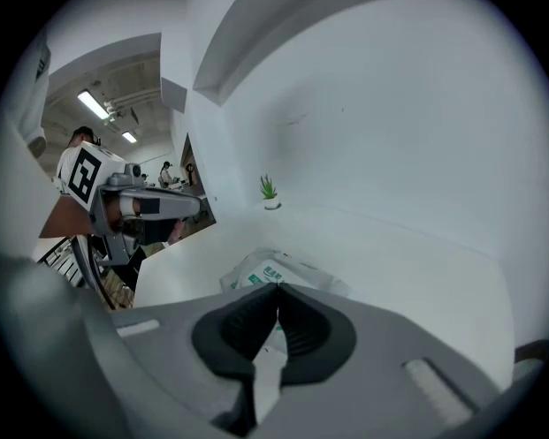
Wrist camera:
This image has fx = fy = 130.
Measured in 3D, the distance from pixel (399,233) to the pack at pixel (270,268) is 311 millimeters.
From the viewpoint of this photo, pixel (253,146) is 631 millimeters away.
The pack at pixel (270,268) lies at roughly 197 millimeters from the camera.
